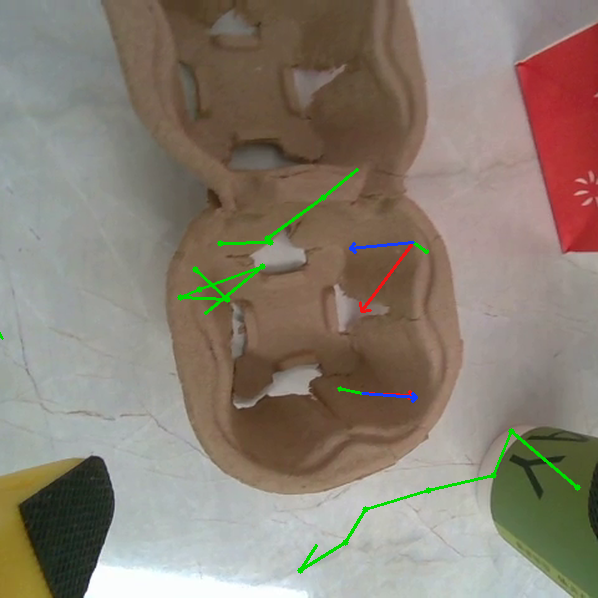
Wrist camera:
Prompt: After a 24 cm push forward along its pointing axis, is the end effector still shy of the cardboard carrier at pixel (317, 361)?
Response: No.

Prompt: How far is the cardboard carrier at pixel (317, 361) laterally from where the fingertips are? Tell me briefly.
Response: It comes to 1.3 cm to the left.

